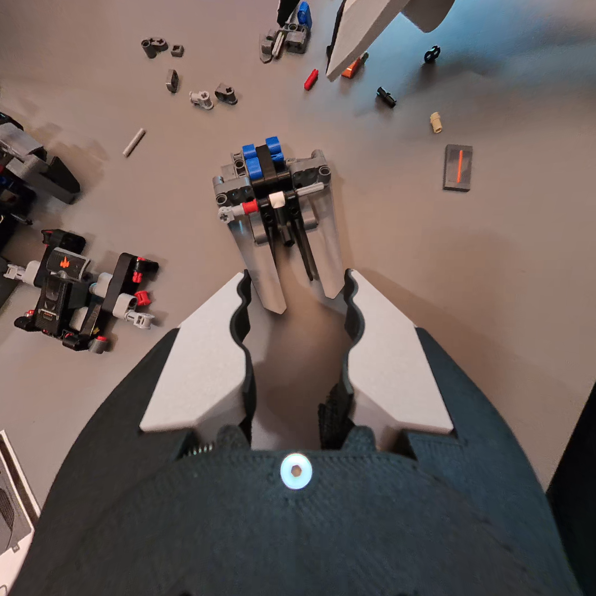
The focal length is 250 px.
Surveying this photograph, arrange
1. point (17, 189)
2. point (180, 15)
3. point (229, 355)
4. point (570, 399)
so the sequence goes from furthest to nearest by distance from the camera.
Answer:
1. point (180, 15)
2. point (17, 189)
3. point (570, 399)
4. point (229, 355)

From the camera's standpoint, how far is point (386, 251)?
0.161 metres

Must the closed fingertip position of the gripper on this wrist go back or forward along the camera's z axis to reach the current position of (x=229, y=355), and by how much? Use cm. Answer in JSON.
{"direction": "back", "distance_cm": 7.2}

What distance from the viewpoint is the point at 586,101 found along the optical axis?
0.558ft

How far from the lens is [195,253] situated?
168 millimetres

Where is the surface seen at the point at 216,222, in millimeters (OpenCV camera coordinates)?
(-56, -52, 171)

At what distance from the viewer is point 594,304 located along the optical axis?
148 millimetres

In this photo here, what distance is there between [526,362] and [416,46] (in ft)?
0.761

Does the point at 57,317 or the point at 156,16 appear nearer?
the point at 57,317

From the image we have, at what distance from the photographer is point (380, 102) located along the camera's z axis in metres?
0.179

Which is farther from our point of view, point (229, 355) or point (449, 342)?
point (449, 342)

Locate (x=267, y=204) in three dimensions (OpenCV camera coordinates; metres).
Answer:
(-0.017, -0.053, 0.143)

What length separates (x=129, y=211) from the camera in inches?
6.90

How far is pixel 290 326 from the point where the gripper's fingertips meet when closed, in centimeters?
3.4

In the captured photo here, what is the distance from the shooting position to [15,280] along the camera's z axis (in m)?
0.168

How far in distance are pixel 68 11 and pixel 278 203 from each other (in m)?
0.270

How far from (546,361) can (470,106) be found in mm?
175

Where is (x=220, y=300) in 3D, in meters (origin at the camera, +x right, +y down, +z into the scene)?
(-0.033, 0.001, 0.106)

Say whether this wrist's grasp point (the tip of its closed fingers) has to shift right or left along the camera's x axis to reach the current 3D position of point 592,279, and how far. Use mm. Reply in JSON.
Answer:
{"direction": "right", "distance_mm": 177}

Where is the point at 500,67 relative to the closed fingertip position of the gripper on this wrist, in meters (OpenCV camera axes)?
(0.145, -0.149, 0.027)

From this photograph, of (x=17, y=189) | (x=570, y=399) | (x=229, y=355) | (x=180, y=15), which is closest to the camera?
(x=229, y=355)

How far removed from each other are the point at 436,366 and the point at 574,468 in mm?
150

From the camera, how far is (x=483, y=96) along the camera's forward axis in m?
0.175

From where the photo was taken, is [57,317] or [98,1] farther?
[98,1]

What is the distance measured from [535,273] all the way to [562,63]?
0.517 ft

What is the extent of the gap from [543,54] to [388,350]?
0.258 metres

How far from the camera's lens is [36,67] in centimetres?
20.1
